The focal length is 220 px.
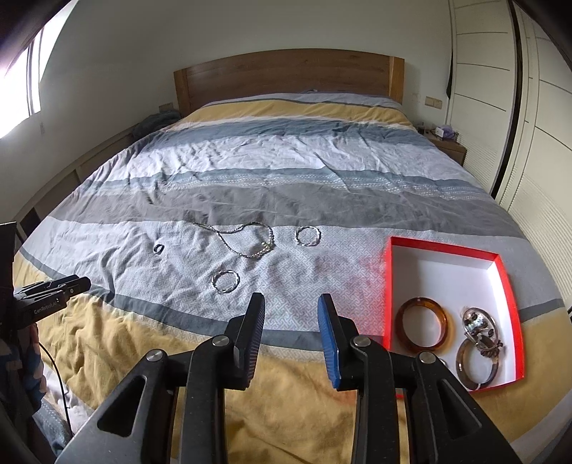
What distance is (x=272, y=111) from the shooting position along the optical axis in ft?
3.67

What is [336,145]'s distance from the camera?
0.69 m

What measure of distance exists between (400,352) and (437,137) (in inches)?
68.51

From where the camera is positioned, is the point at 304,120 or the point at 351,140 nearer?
the point at 351,140

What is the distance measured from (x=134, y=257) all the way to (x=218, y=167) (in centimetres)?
37.9

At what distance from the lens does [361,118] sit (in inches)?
42.35

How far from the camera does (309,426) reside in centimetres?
15.1

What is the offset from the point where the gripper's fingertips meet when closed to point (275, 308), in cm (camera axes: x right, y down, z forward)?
(-2.0, 4.1, 12.7)

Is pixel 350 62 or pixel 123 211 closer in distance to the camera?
pixel 123 211

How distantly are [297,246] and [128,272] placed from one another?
0.29 metres

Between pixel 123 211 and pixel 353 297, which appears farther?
pixel 123 211

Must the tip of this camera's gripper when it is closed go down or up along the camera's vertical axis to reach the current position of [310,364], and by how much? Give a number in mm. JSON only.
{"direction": "down", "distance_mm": 90}

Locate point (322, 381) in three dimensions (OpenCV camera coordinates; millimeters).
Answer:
(31, 139, 189)

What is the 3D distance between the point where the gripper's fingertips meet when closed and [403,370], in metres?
0.08

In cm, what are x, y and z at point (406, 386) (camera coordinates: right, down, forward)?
(4.2, 5.2, 6.0)

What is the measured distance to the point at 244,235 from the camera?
0.36m

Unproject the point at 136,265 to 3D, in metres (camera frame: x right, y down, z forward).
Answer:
(-0.266, 0.038, 0.310)

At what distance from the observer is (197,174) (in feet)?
1.87

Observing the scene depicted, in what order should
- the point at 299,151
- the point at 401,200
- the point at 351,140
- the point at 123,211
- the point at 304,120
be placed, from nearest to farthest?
the point at 401,200 → the point at 123,211 → the point at 299,151 → the point at 351,140 → the point at 304,120

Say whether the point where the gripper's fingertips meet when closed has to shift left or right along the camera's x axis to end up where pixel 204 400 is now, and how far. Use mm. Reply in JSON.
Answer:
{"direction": "left", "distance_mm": 25}

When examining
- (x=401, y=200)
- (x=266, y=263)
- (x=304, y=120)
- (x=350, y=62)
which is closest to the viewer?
(x=266, y=263)

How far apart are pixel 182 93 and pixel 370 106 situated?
4.952ft

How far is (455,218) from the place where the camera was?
1.206 feet

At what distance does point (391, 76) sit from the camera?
117.7 cm

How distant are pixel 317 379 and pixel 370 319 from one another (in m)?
0.09

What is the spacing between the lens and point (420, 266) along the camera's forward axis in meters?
0.28

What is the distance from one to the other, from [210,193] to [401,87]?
1668 millimetres
